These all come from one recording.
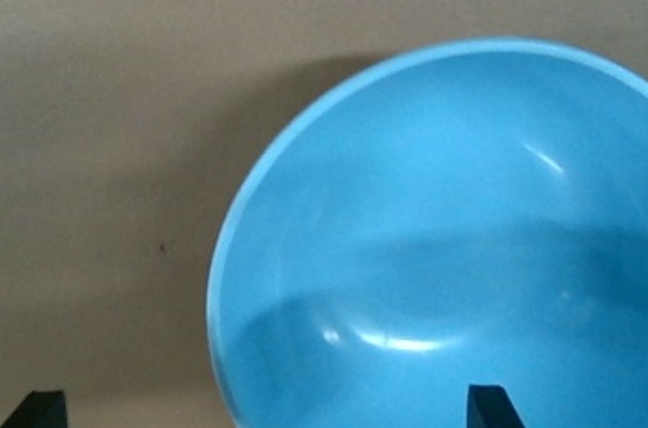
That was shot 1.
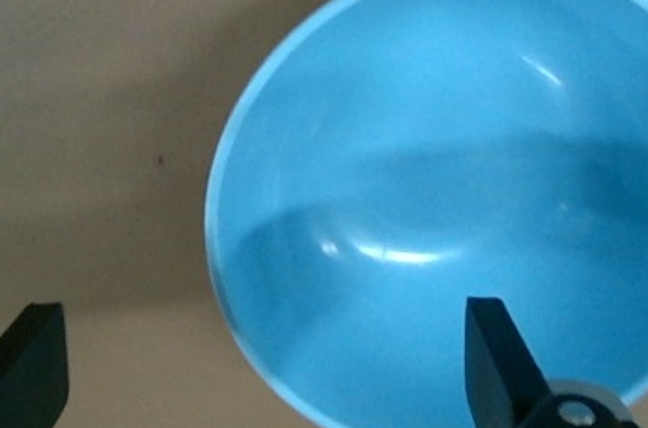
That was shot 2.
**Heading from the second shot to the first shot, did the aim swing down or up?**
Up

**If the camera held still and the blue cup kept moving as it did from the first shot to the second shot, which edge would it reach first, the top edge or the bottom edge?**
The top edge

